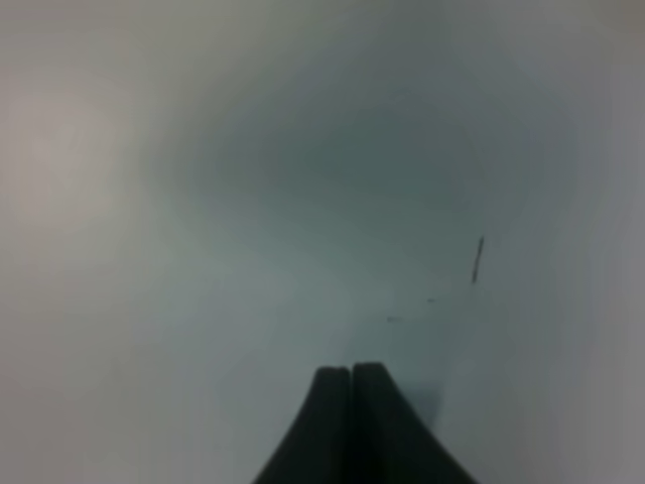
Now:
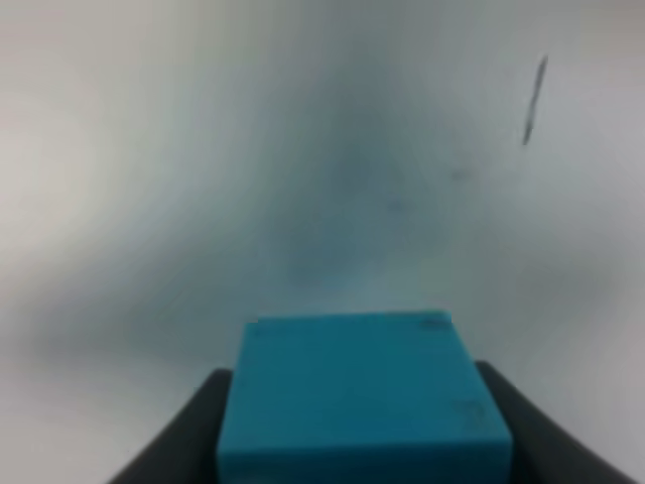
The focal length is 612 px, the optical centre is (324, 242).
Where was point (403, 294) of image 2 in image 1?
hidden
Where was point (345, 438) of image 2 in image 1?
out of view
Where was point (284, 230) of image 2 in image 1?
[310, 349]
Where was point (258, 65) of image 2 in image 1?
[294, 262]
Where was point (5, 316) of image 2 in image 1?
[152, 401]
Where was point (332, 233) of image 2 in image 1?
[338, 349]
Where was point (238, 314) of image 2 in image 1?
[283, 396]
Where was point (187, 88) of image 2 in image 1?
[254, 277]
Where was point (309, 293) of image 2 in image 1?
hidden
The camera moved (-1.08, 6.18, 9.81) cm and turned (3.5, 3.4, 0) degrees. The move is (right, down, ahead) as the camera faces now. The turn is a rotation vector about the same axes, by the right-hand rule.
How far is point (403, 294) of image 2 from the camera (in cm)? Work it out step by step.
Same point in image 1: hidden, so can't triangulate
Depth by eye ~ 16.1 cm
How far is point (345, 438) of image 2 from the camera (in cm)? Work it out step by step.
Same point in image 1: out of view, so can't triangulate
Depth by eye ~ 9.4 cm
